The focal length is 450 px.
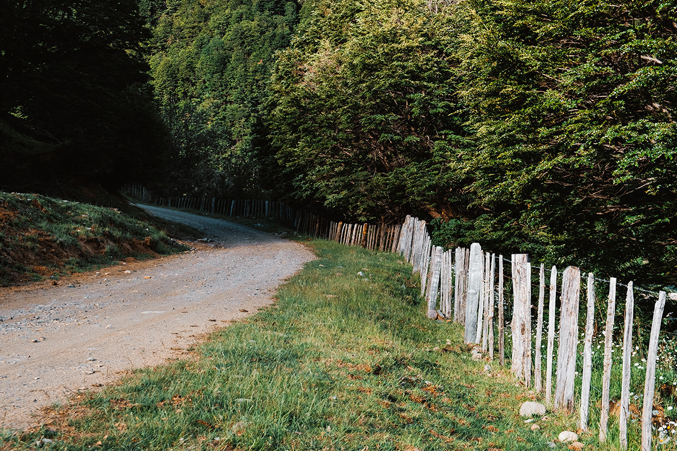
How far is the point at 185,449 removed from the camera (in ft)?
9.89

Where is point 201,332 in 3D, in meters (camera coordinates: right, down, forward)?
(-1.88, 1.47, 6.13)

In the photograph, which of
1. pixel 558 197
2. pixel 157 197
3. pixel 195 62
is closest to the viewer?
pixel 558 197

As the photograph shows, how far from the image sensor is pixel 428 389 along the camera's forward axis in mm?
4946

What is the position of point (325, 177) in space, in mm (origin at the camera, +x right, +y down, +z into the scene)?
(-686, -2489, 23154)

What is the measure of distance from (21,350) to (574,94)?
1030cm

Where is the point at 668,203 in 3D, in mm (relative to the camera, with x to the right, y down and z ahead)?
(5947, -399, 8043)

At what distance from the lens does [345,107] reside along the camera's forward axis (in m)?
19.6

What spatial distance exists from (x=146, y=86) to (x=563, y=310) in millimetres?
29285

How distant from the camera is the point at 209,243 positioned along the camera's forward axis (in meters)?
19.4

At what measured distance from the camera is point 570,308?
4.73 meters

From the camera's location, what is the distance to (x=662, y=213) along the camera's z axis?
853 centimetres

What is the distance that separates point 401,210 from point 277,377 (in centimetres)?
1705

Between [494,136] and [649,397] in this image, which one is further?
[494,136]

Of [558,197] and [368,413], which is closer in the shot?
[368,413]

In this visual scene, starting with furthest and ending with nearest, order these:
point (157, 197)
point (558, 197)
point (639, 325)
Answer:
point (157, 197) → point (558, 197) → point (639, 325)

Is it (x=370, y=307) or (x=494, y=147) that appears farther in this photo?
(x=494, y=147)

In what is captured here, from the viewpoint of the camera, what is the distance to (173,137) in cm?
4721

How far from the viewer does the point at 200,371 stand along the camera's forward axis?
437 cm

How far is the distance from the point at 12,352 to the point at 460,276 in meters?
6.62

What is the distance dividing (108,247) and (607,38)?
13191 millimetres

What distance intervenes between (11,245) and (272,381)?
9160mm

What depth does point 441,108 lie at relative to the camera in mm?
16846
